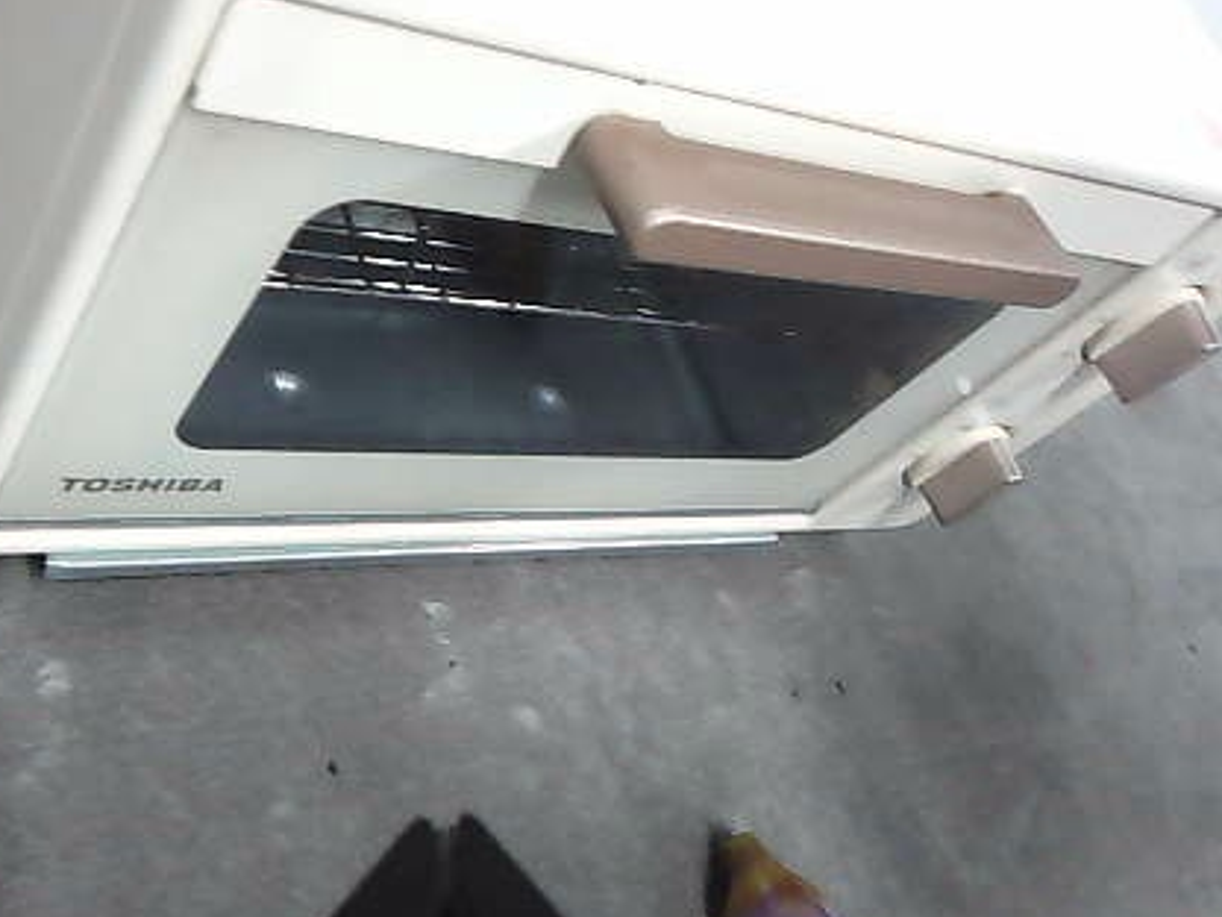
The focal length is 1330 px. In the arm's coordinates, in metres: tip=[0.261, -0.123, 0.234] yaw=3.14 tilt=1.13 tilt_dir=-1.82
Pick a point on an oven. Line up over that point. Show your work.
Oven: at (456, 213)
Where the gripper would land: below the image
Error right in the image ≈ 0.023 m
Error up in the image ≈ 0.166 m
Image right, in the arm's axes = (cos(yaw), sin(yaw)) = (cos(3.14), sin(3.14)) = (-1.000, 0.002)
Image up, in the arm's axes = (-sin(yaw), cos(yaw)) = (-0.002, -1.000)
Move = error right * image right + error up * image up = 0.023 * (-1.000, 0.002) + 0.166 * (-0.002, -1.000) = (-0.023, -0.166) m
Goal = tip + move = (0.261, -0.123) + (-0.023, -0.166) = (0.238, -0.289) m
Distance to move = sqrt((-0.023)^2 + (-0.166)^2) = 0.168 m
Lined up before the move (within 0.02 m)? 0.168 >= 0.02, so no
